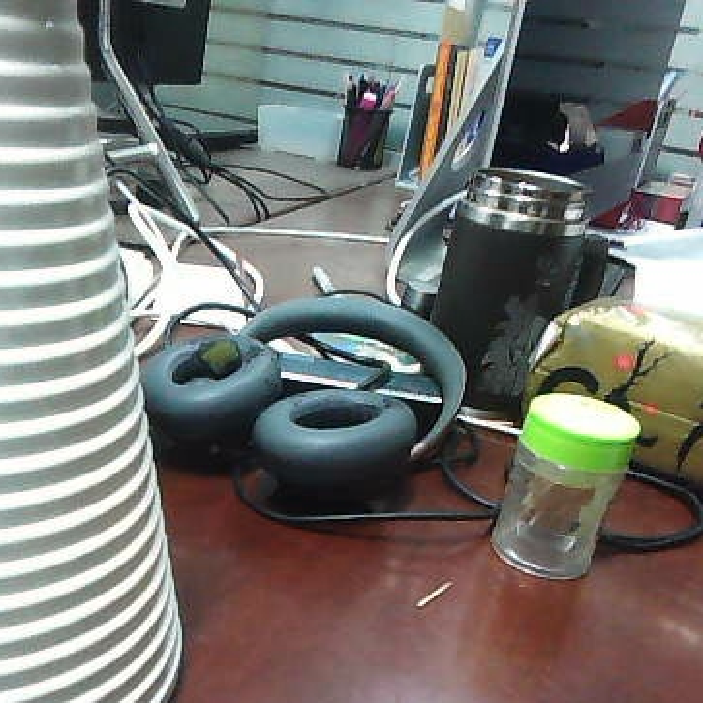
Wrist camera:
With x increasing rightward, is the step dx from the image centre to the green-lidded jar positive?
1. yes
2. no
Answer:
1.
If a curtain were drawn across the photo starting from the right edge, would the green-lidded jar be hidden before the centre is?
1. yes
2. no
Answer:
1.
